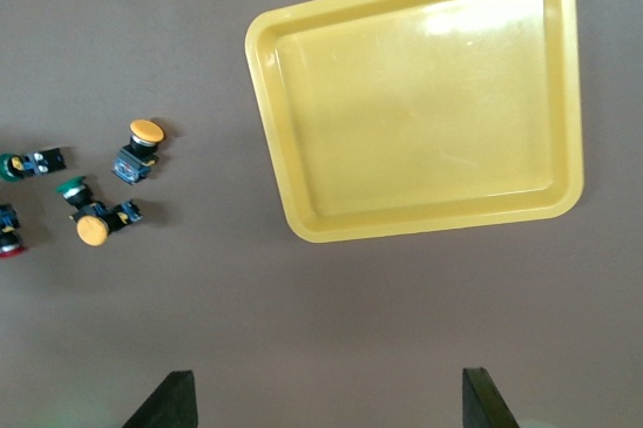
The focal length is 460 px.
Operator: lateral delta fingertips to the yellow tray at pixel (299, 199)
Reply in plain English.
Robot: It's 5.8 centimetres to the left.
Operator: In the direction the gripper is pointing, how far off is the yellow tray at pixel (299, 199)? Reply in plain English.
Robot: Approximately 39.2 centimetres.
Operator: How big a vertical shift, in the tool frame, aims the gripper at the yellow tray at pixel (299, 199)? Reply in plain English.
Robot: 2.9 centimetres up.
